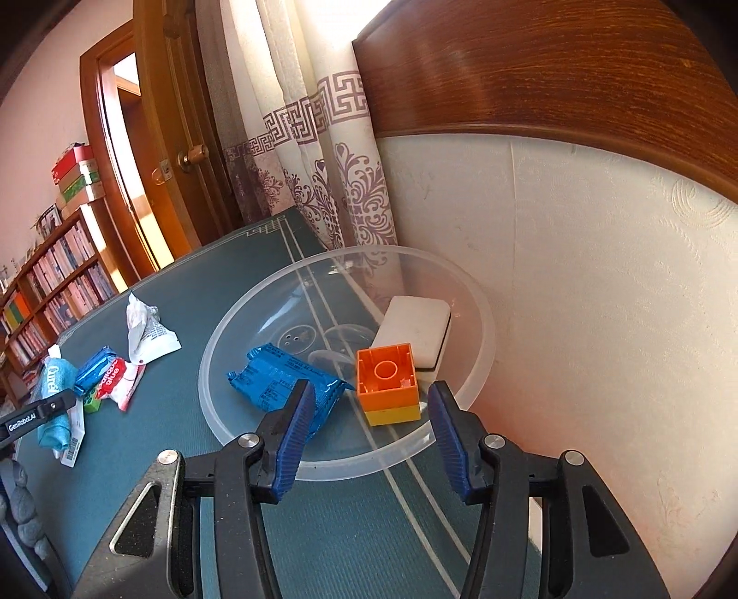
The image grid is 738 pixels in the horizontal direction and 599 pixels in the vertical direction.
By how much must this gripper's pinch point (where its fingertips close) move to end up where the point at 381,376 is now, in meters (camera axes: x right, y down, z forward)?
(0.005, -0.001, 0.026)

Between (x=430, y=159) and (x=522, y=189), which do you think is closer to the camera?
(x=522, y=189)

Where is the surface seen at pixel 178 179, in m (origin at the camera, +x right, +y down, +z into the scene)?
(-0.486, -0.339, 0.540)

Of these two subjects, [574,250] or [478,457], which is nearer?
[478,457]

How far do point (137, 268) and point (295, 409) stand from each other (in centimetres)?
168.9

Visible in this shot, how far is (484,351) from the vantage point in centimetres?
16.0

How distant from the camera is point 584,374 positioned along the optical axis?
125 millimetres

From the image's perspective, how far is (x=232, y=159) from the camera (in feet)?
2.550

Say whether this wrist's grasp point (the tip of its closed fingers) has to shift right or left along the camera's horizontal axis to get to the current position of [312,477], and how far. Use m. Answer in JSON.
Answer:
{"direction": "left", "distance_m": 0.029}

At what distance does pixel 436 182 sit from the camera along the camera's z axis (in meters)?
0.205

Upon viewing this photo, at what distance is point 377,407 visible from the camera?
15.1cm

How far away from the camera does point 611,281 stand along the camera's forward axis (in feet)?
0.302

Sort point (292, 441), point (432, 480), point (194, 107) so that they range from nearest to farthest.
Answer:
point (292, 441) → point (432, 480) → point (194, 107)

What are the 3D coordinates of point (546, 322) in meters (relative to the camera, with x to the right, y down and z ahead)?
(0.106, 0.006, 0.148)

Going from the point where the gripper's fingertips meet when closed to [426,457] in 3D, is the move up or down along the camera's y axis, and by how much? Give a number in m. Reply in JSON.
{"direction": "down", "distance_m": 0.048}

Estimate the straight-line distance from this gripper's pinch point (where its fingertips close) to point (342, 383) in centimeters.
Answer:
5.8

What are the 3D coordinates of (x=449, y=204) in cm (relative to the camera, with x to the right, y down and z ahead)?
(6.1, -8.4, 20.3)

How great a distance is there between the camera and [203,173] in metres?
0.667

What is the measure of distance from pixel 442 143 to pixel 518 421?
0.228m

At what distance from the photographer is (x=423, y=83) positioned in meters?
0.139

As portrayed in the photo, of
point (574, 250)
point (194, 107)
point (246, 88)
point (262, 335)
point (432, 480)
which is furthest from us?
point (194, 107)

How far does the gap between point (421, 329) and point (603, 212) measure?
13.5cm

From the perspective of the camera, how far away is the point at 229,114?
2.236ft

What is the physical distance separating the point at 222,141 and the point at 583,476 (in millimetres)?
1087

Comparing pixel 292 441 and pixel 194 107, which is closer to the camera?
pixel 292 441

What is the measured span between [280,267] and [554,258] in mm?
326

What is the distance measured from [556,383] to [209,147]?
1.030 metres
